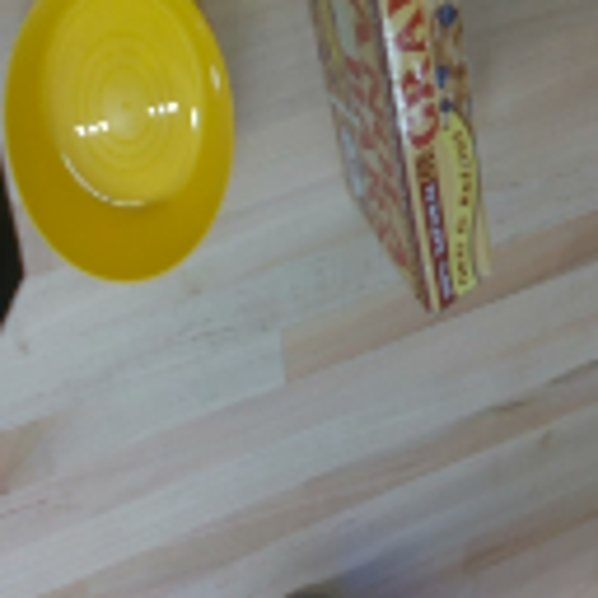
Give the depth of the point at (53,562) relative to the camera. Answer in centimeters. 39.7 centimeters.
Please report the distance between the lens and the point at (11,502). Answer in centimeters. 37.5 centimeters.
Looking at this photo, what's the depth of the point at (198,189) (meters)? 0.329 meters.
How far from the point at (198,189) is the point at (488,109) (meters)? 0.187 meters.
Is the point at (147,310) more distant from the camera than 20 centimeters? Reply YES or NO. YES.
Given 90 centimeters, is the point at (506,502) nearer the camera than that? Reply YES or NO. YES.
